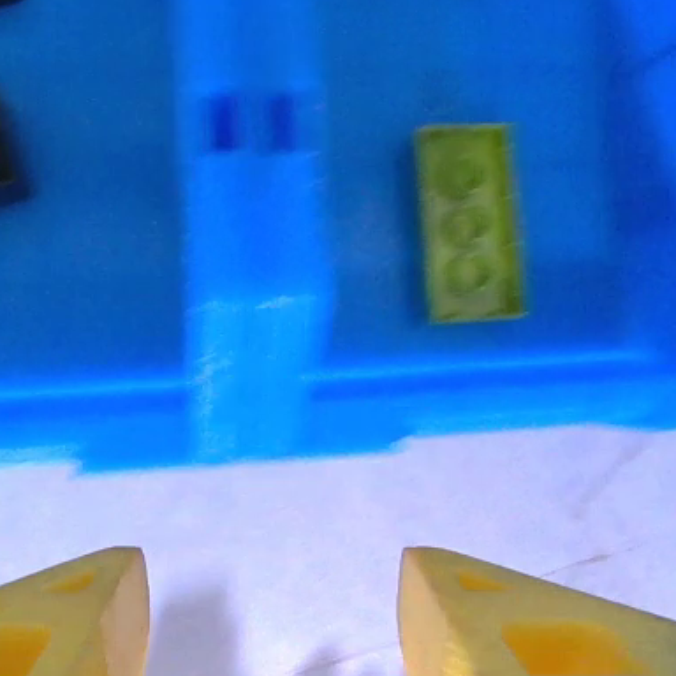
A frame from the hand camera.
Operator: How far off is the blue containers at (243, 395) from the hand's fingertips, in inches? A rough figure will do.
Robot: 2 inches
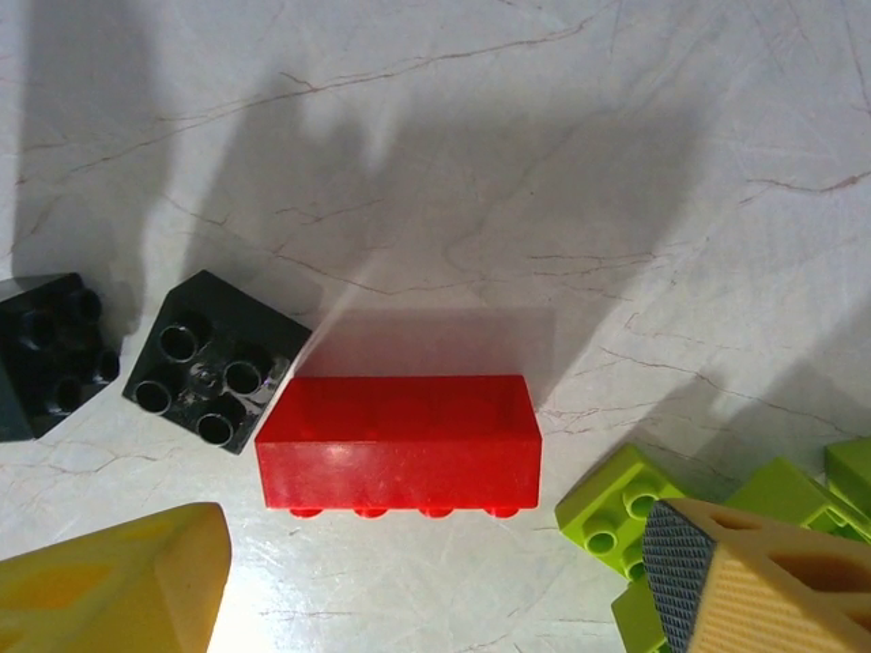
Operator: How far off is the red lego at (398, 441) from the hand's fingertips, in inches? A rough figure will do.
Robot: 1 inch
